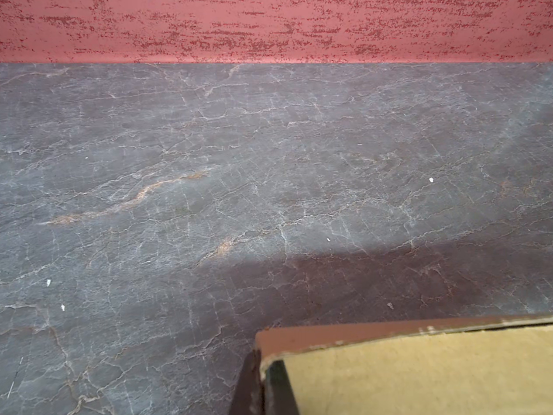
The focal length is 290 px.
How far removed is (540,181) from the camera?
0.405 m

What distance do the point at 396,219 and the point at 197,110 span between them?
29.8 centimetres

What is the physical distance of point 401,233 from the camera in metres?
0.328

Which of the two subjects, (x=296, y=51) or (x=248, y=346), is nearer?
(x=248, y=346)

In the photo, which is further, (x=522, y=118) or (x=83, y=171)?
(x=522, y=118)

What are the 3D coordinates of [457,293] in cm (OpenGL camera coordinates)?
(17.2, -7.7, -29.3)

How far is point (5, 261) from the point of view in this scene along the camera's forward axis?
0.849ft

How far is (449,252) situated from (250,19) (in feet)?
1.451

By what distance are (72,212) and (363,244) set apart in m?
0.305

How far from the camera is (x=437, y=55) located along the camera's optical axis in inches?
23.79

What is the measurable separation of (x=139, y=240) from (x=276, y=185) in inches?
6.25

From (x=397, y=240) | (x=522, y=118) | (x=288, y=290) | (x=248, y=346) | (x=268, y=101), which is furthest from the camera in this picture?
(x=522, y=118)

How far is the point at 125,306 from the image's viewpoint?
0.817 ft

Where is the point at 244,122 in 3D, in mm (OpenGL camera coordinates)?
(-46, 112, -413)

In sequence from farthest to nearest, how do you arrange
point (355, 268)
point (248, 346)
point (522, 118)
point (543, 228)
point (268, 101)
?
point (522, 118) > point (268, 101) > point (543, 228) > point (355, 268) > point (248, 346)

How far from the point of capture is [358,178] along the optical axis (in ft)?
1.220

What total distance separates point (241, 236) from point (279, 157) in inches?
4.86

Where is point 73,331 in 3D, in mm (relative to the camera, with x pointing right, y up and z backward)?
(-164, -94, -233)

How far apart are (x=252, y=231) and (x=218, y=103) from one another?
0.720 feet

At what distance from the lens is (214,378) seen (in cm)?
22.6

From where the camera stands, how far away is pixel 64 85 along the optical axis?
42.1 centimetres

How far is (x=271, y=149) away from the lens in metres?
0.387

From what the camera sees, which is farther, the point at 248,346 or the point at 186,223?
the point at 186,223
